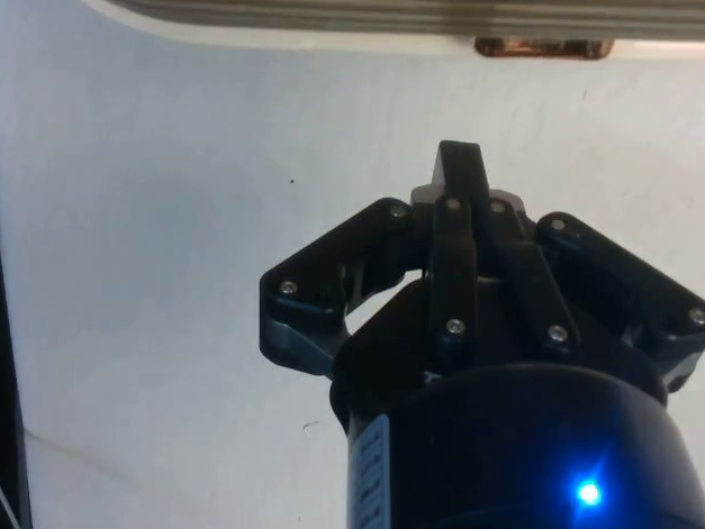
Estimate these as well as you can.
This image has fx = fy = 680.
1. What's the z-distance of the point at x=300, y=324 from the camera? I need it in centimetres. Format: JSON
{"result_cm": 15.8}
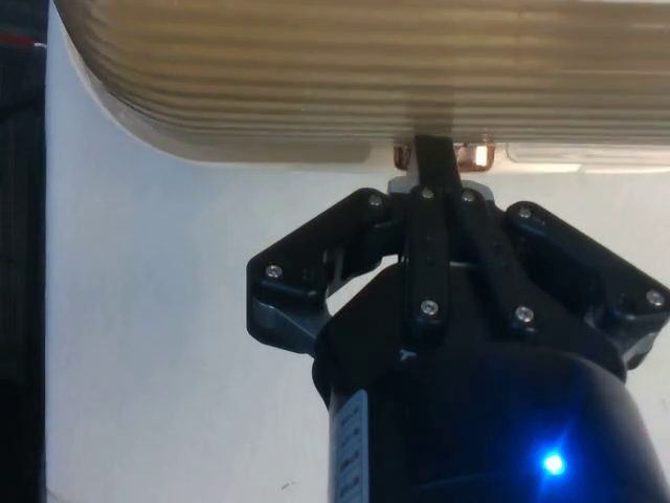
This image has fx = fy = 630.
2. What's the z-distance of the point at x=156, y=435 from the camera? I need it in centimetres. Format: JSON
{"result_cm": 57.4}
